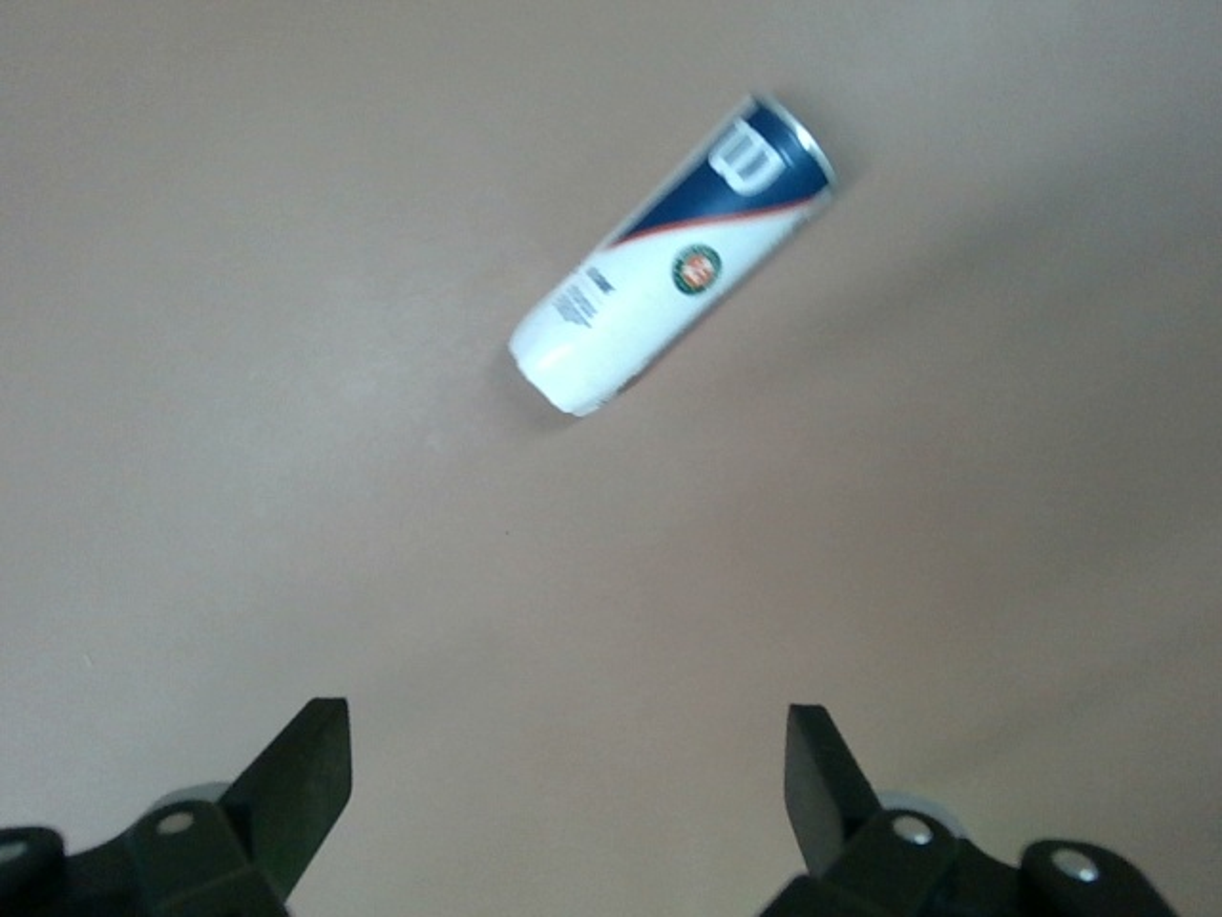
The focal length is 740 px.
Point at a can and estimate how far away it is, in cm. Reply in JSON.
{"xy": [671, 256], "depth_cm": 42.2}
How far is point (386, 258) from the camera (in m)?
0.50
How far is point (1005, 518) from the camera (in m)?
0.53
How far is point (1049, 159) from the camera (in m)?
0.47
